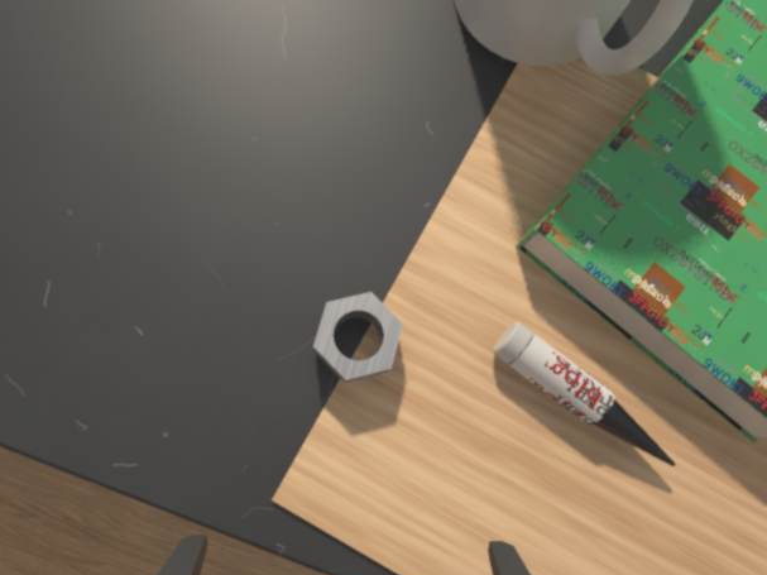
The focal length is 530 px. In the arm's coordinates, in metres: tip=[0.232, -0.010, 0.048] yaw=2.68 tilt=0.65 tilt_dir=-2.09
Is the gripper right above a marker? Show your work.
Marker: at (573, 387)
Where the gripper would land if lowered straight down: (340, 490)
Gap right in the picture ≈ 0.091 m
Gap up in the picture ≈ 0.043 m
Picture right, in the arm's axes = (cos(yaw), sin(yaw)) = (cos(2.68), sin(2.68)) = (-0.895, 0.445)
Picture up, in the arm's axes = (-sin(yaw), cos(yaw)) = (-0.445, -0.895)
Move = gap right · picture right + gap up · picture up = 0.091 · (-0.895, 0.445) + 0.043 · (-0.445, -0.895) = (-0.101, 0.002) m
Goal = tip + move = (0.232, -0.010) + (-0.101, 0.002) = (0.131, -0.008) m
Length of the move = √((-0.101)² + 0.002²) = 0.101 m
Lined up (within 0.02 m)? 0.101 ≥ 0.02, so no
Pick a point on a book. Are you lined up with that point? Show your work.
Book: at (681, 220)
Where the gripper would land if lowered straight down: (340, 490)
Gap right in the picture ≈ 0.139 m
Gap up in the picture ≈ 0.114 m
Picture right, in the arm's axes = (cos(yaw), sin(yaw)) = (cos(2.68), sin(2.68)) = (-0.895, 0.445)
Picture up, in the arm's axes = (-sin(yaw), cos(yaw)) = (-0.445, -0.895)
Move = gap right · picture right + gap up · picture up = 0.139 · (-0.895, 0.445) + 0.114 · (-0.445, -0.895) = (-0.175, -0.040) m
Goal = tip + move = (0.232, -0.010) + (-0.175, -0.040) = (0.057, -0.050) m
Length of the move = √((-0.175)² + (-0.040)²) = 0.180 m
Lined up (within 0.02 m)? 0.180 ≥ 0.02, so no
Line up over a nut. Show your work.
Nut: at (369, 314)
Where the gripper would land if lowered straight down: (340, 490)
Gap right in the picture ≈ 0.010 m
Gap up in the picture ≈ 0.071 m
Picture right, in the arm's axes = (cos(yaw), sin(yaw)) = (cos(2.68), sin(2.68)) = (-0.895, 0.445)
Picture up, in the arm's axes = (-sin(yaw), cos(yaw)) = (-0.445, -0.895)
Move = gap right · picture right + gap up · picture up = 0.010 · (-0.895, 0.445) + 0.071 · (-0.445, -0.895) = (-0.041, -0.059) m
Goal = tip + move = (0.232, -0.010) + (-0.041, -0.059) = (0.191, -0.069) m
Length of the move = √((-0.041)² + (-0.059)²) = 0.072 m
Already lined up (within 0.02 m)? 0.072 ≥ 0.02, so no
